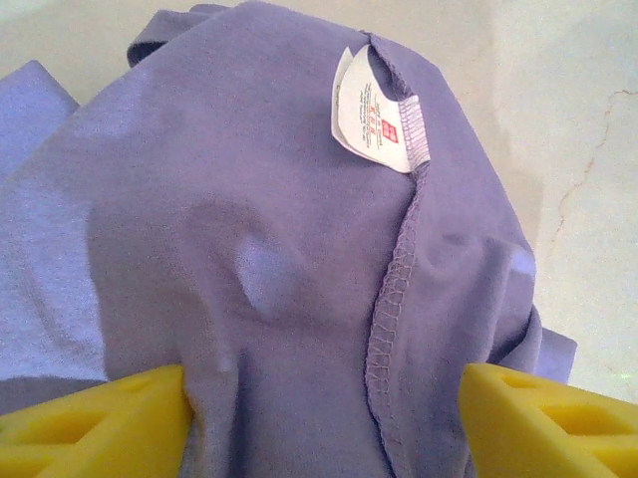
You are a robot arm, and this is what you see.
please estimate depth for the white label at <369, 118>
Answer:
115 millimeters
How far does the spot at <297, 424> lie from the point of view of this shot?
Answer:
90 millimeters
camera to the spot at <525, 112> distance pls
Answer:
272 millimeters
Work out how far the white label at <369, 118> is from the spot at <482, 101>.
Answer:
180 millimeters
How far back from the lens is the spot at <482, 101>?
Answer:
259 millimeters
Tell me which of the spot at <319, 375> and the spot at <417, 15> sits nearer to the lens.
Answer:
the spot at <319, 375>
